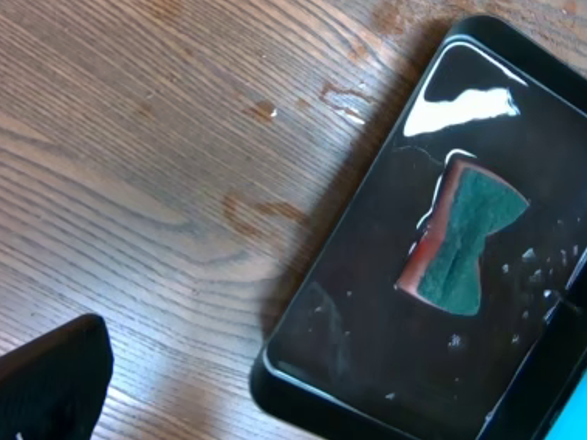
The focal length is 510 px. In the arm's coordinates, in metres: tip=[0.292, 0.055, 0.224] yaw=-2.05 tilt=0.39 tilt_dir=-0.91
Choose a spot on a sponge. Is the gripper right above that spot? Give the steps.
Sponge: pixel (479, 203)
Going straight down, the gripper lands at: (293, 179)
Offset right in the picture ≈ 0.124 m
Offset up in the picture ≈ -0.018 m
Picture right, in the arm's axes = (cos(yaw), sin(yaw)) = (cos(-2.05), sin(-2.05)) = (-0.461, -0.887)
Picture up, in the arm's axes = (-sin(yaw), cos(yaw)) = (0.887, -0.461)
Move = offset right × picture right + offset up × picture up = 0.124 × (-0.461, -0.887) + (-0.018) × (0.887, -0.461) = (-0.073, -0.102) m
Goal = tip + move = (0.292, 0.055) + (-0.073, -0.102) = (0.219, -0.047) m
Distance to move = √((-0.073)² + (-0.102)²) = 0.125 m
Lined up (within 0.02 m)? 0.125 ≥ 0.02, so no
